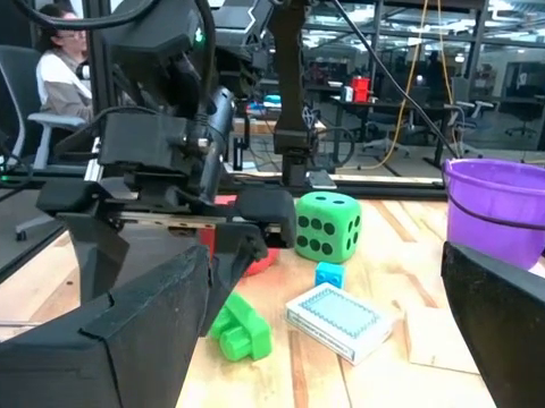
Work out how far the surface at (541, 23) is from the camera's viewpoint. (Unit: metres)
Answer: The depth of the surface at (541, 23) is 4.196 m.
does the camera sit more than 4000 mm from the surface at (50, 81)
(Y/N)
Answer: N
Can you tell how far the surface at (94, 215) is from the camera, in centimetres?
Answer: The surface at (94, 215) appears at a camera distance of 27.1 cm.
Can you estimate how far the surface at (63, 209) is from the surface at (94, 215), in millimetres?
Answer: From the surface at (94, 215) to the surface at (63, 209) it is 22 mm.
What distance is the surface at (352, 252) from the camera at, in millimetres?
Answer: The distance between the lens and the surface at (352, 252) is 513 mm.
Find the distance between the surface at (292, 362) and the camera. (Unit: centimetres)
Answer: The surface at (292, 362) lies at roughly 33.0 cm from the camera.
